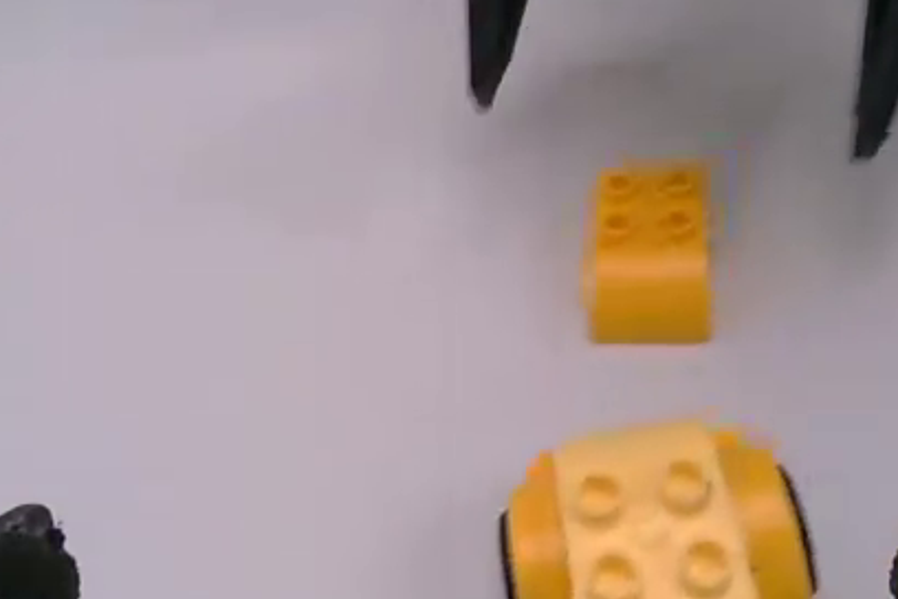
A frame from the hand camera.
A point one quarter of the way from the black wheel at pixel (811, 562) toward the yellow plastic block at pixel (648, 247) lies on which side of the black wheel, right or left?
(A) left (B) right

A

If someone accidentally deleted half the image and the black wheel survived, which half went, right or left?
(A) right (B) left

B

